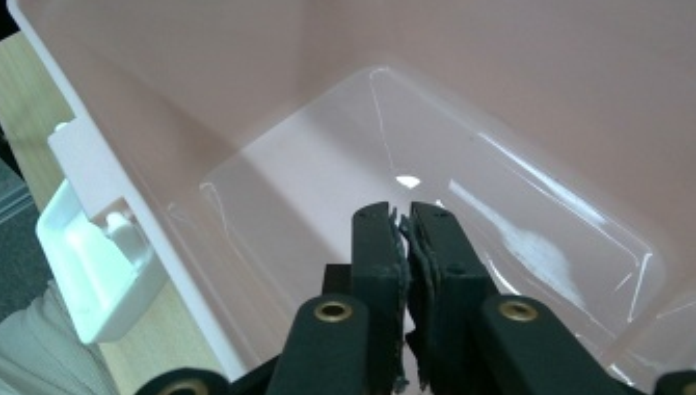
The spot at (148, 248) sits 10.2 centimeters from the camera.
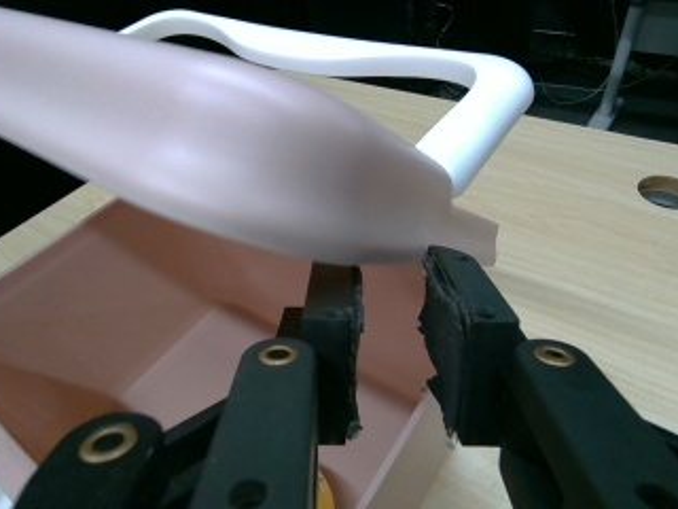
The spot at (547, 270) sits 35.8 centimeters from the camera.
